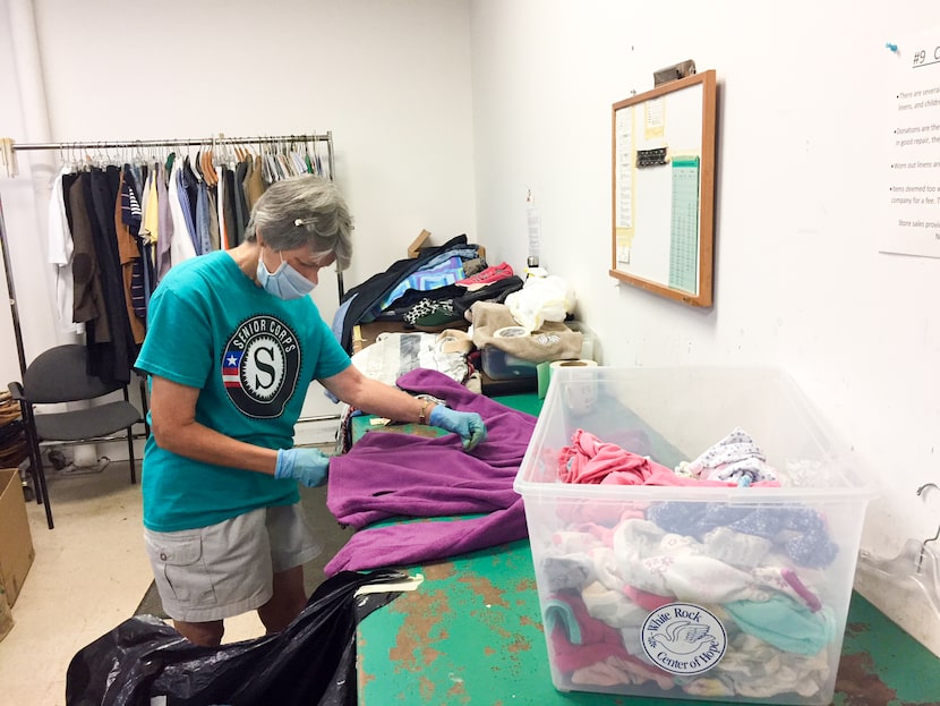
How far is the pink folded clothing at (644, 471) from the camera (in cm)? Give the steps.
Opposite edges: (558, 460), (765, 461)
Real size ≈ 33.6 cm
Apparent size = √((765 − 558)² + (461 − 460)²) = 207 px
Focal length ≈ 690 px
Distance = focal length × real size ÷ apparent size = 690 × 33.6 ÷ 207 = 112.0 cm
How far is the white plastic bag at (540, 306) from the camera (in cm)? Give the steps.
Opposite edges: (518, 324), (566, 282)
Real size ≈ 20.4 cm
Apparent size = √((566 − 518)² + (324 − 282)²) = 64 px
Distance = focal length × real size ÷ apparent size = 690 × 20.4 ÷ 64 = 219.9 cm
